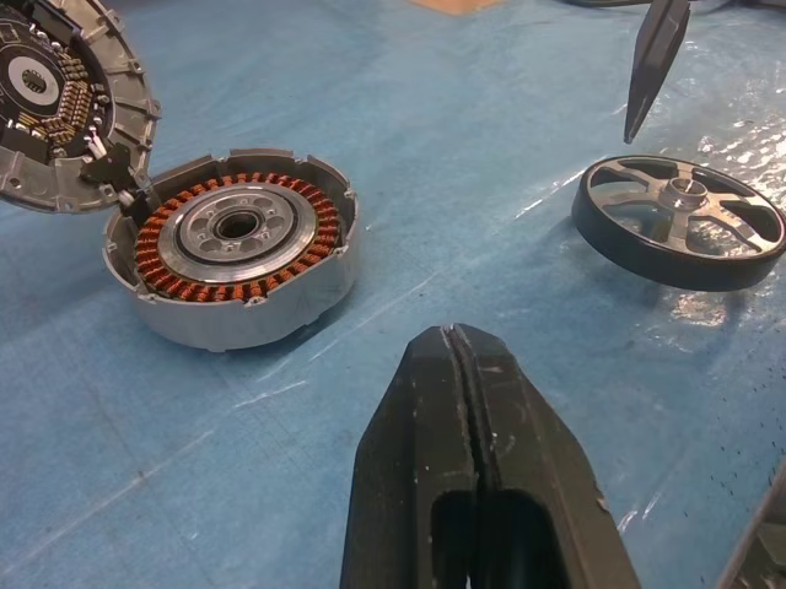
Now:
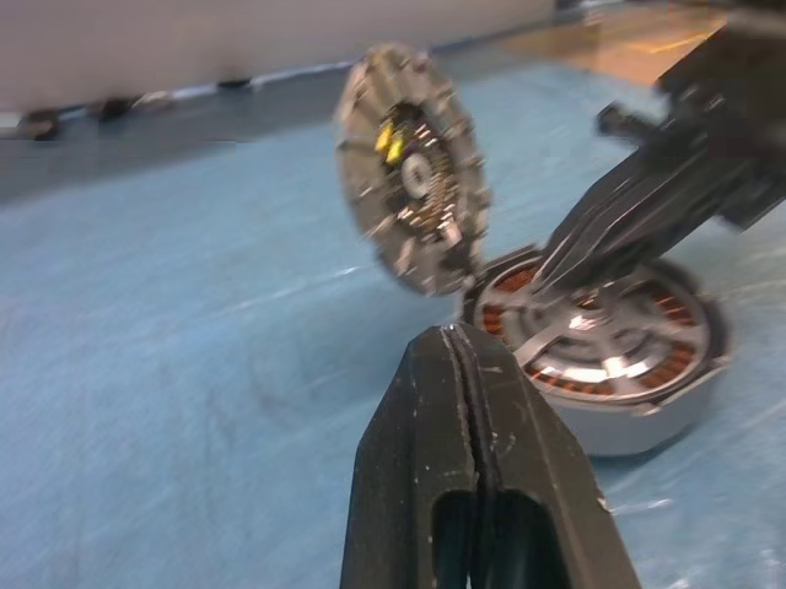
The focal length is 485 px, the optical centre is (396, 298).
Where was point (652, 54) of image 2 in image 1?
out of view
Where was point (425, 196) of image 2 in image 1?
[51, 106]
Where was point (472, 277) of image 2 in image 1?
[129, 192]
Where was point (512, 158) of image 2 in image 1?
[245, 73]
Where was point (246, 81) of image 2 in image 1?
out of view
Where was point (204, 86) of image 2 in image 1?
out of view
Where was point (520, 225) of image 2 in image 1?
[235, 141]
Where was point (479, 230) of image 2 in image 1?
[146, 142]
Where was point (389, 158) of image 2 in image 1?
out of view
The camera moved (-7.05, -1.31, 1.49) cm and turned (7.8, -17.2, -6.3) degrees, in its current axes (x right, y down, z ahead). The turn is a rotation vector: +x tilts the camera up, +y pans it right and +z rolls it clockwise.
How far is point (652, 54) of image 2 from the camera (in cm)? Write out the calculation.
Match in image 1: out of view, so can't triangulate
Estimated depth ≈ 52.1 cm
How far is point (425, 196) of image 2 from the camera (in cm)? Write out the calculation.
Match in image 1: (51, 106)
Lens distortion: too large to triangulate
Estimated depth ≈ 18.8 cm
